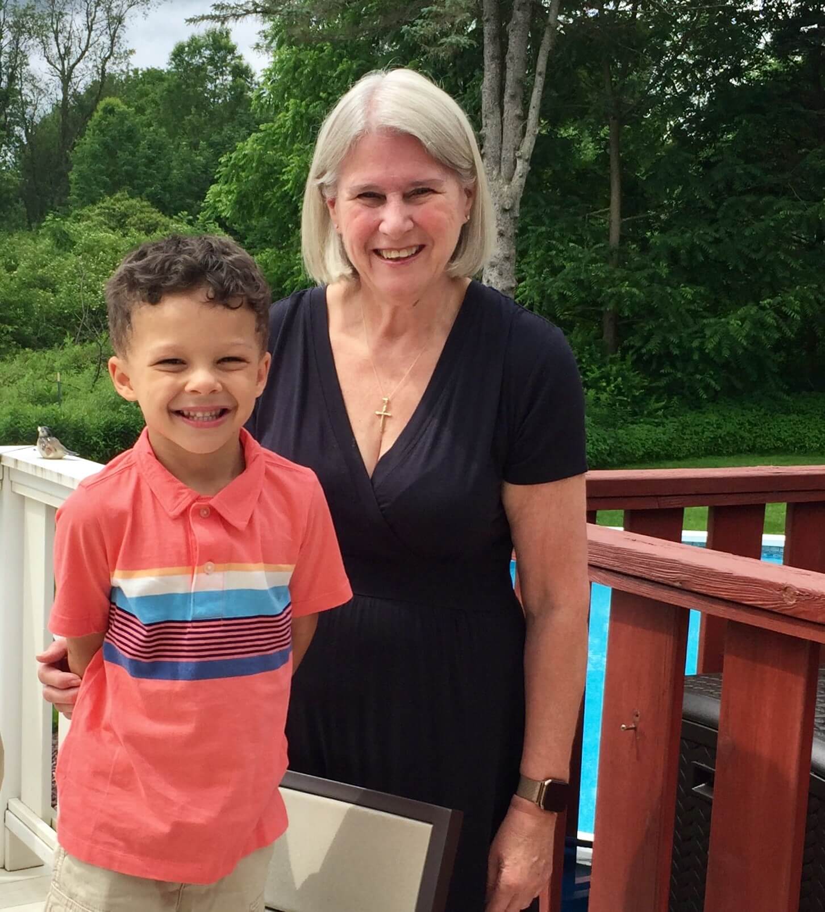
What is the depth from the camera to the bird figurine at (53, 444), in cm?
209.4
